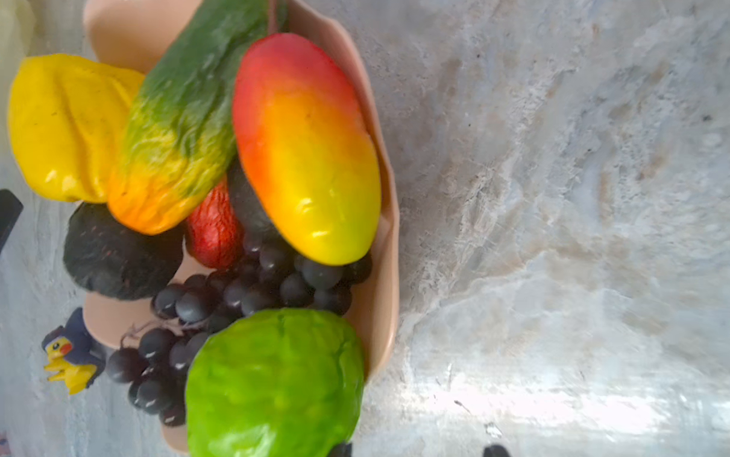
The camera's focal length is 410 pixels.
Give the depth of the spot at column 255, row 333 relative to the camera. approx. 0.160 m
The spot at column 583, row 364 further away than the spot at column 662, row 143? yes
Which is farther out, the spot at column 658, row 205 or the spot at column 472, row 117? the spot at column 472, row 117
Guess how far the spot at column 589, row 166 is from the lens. approx. 0.167 m
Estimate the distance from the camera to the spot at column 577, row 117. approx. 0.167 m
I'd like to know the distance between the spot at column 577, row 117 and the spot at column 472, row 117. approx. 0.049 m
